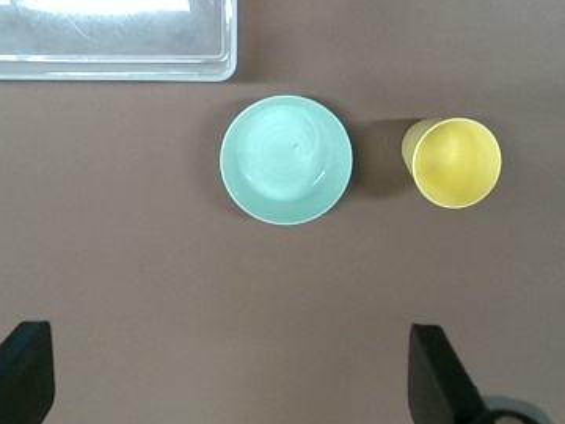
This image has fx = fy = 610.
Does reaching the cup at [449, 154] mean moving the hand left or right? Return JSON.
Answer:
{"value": "right"}
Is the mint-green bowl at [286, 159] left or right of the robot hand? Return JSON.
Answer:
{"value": "right"}
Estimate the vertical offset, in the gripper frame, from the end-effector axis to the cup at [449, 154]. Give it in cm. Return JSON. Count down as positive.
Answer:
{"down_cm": -0.4}
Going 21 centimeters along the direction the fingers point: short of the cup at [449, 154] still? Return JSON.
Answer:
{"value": true}
